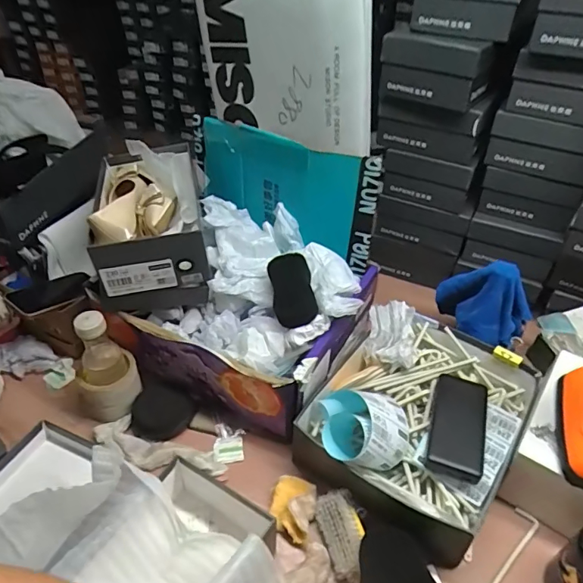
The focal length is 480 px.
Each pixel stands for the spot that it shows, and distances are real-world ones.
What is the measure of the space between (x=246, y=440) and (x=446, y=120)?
63.7cm

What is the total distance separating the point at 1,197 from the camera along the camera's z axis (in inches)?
30.39

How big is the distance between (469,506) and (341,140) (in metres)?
0.544

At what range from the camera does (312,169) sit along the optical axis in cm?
78.2

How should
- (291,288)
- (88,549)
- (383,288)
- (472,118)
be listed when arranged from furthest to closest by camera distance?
1. (383,288)
2. (472,118)
3. (291,288)
4. (88,549)

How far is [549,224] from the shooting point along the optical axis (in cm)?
86.0

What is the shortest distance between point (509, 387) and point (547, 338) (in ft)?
0.455

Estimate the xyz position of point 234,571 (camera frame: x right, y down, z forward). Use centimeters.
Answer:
(-5.7, 27.9, 47.5)

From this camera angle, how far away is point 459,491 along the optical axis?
0.629 meters

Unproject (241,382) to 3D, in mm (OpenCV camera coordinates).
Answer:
(-73, 133, 693)

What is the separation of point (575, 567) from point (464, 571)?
0.125 m

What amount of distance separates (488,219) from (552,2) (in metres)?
0.360

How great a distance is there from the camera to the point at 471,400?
69.8 centimetres

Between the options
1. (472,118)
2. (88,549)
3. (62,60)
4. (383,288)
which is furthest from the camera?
(62,60)

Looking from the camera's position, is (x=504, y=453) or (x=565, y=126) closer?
(x=504, y=453)

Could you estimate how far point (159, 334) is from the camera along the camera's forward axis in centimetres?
71.0

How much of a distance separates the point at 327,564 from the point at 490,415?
309mm

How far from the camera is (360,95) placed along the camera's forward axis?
2.265ft

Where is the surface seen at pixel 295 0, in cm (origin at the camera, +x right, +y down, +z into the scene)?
(0.6, -45.3, 73.9)

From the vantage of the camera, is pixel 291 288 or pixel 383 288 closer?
pixel 291 288

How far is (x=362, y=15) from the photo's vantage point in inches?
25.42

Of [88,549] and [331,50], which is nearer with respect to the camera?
[88,549]

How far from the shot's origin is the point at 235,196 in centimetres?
89.7
